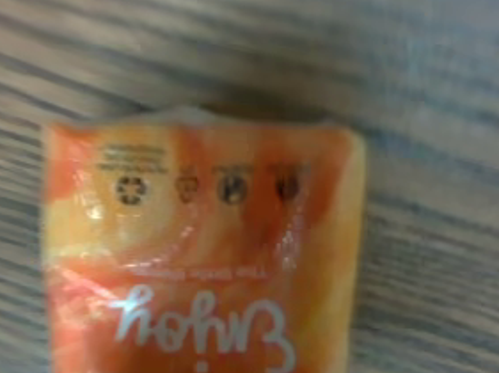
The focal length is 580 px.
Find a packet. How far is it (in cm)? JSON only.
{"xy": [203, 205], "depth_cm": 8.9}
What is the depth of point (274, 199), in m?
0.09
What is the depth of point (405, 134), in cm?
10.7
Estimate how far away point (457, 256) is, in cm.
11.0
